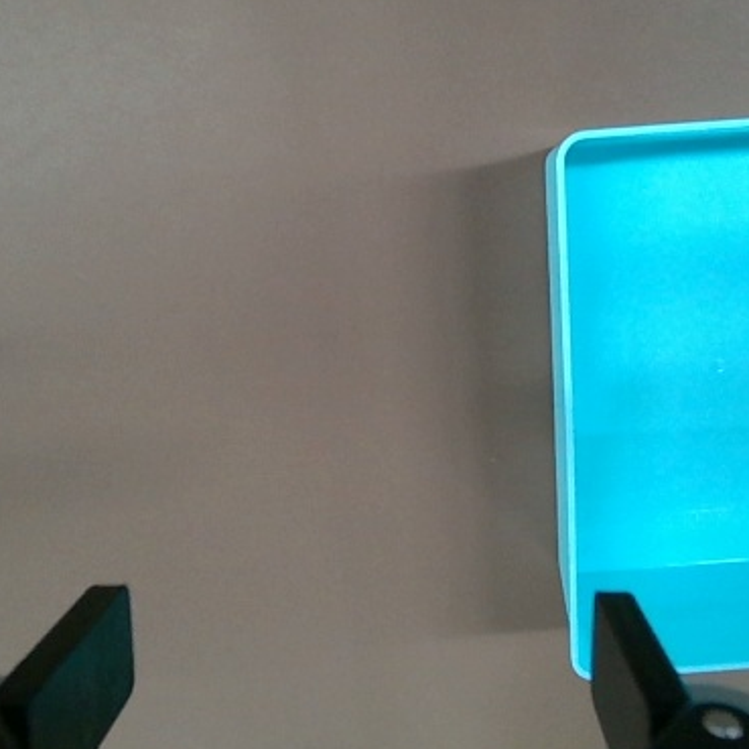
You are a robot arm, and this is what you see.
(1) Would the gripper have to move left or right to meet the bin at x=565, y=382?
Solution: right
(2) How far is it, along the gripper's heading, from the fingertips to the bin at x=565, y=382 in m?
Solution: ~0.274 m
